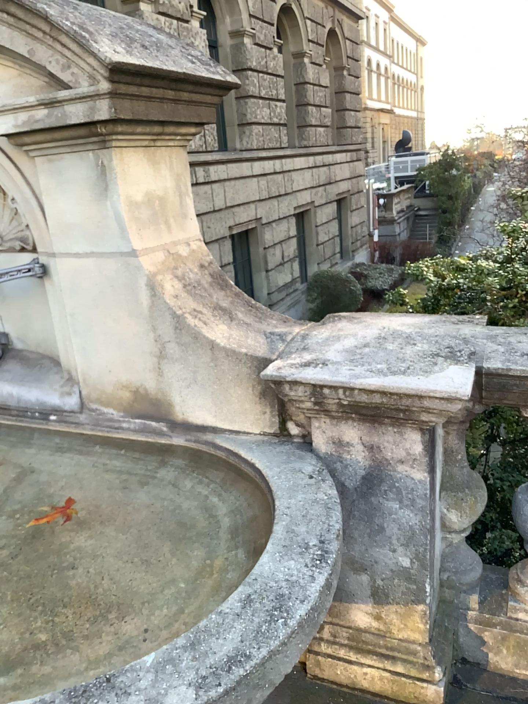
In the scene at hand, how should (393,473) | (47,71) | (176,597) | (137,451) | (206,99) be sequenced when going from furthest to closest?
(137,451), (206,99), (47,71), (393,473), (176,597)

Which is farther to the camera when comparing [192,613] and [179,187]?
[179,187]

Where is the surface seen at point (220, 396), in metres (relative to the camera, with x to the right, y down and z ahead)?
(-0.13, 0.16, 1.79)

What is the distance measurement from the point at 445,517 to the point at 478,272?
1172 millimetres

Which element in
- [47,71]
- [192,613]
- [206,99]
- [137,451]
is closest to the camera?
[192,613]

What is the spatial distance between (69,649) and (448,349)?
3.72 feet

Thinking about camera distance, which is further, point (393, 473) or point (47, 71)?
point (47, 71)

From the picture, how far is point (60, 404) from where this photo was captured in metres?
2.08

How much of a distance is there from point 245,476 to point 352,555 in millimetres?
395

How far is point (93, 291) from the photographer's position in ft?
6.15

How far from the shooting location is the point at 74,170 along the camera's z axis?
5.70 feet

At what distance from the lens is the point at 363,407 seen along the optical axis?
1.52 metres

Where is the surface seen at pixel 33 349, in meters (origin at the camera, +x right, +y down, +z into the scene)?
(-0.88, 0.02, 2.25)

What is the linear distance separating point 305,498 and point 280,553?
21 centimetres

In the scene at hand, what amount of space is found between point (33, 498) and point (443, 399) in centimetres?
167

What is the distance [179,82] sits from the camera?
1704 mm

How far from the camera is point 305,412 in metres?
1.64

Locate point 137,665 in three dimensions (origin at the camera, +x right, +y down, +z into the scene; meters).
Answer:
(-0.21, 0.55, 1.01)

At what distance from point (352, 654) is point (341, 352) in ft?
3.14

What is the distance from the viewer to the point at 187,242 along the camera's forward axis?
200cm

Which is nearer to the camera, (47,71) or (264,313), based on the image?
(47,71)

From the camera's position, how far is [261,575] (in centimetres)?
120

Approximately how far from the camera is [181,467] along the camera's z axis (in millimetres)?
1945
